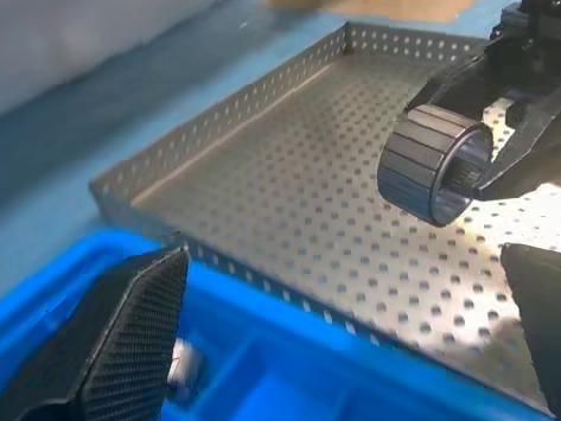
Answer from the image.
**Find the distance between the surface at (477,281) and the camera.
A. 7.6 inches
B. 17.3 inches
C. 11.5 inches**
C

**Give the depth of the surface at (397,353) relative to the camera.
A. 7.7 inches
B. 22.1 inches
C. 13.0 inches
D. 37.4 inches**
A

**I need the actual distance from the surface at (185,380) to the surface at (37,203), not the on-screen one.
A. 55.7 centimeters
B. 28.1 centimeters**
B

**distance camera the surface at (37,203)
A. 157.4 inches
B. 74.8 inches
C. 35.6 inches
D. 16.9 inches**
D

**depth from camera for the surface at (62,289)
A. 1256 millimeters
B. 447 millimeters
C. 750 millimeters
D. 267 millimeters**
D

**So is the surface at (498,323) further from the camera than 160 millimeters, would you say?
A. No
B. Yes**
B

